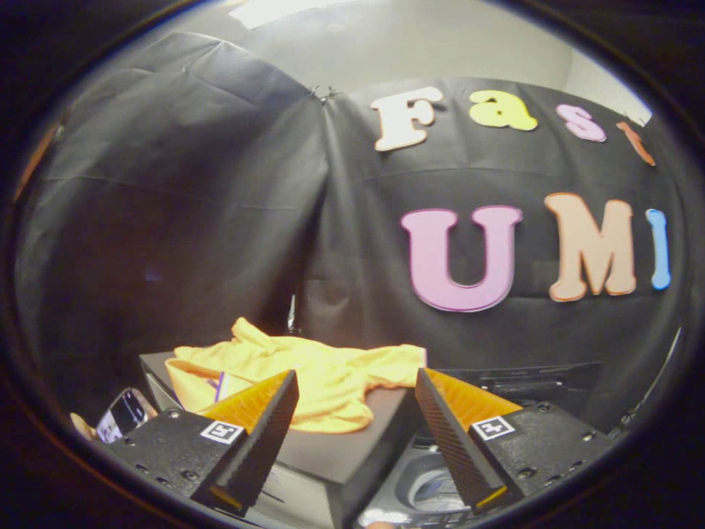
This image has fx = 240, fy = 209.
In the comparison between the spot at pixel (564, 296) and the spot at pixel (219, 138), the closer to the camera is the spot at pixel (564, 296).
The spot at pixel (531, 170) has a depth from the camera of 18.2 in.
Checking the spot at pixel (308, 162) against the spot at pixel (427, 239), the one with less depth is the spot at pixel (427, 239).
